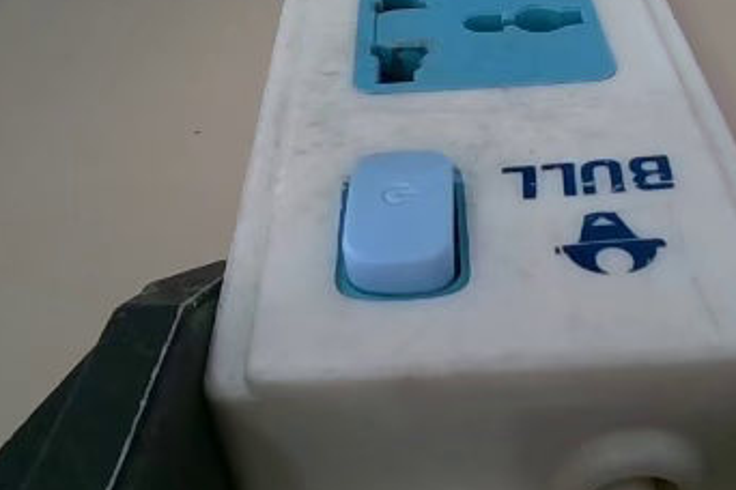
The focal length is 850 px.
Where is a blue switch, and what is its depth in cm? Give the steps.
Pixel: (397, 239)
Endpoints: (343, 223), (457, 223)
Size in the image = 457 − 343 = 114 px
Physical size ≈ 1.1 cm
Depth = focal length × physical size / size in the image = 850 × 1.1 / 114 = 8.2 cm
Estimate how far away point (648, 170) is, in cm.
8.8
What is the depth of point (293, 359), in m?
0.07
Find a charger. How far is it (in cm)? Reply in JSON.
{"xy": [521, 325], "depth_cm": 7.4}
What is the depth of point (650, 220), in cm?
8.2
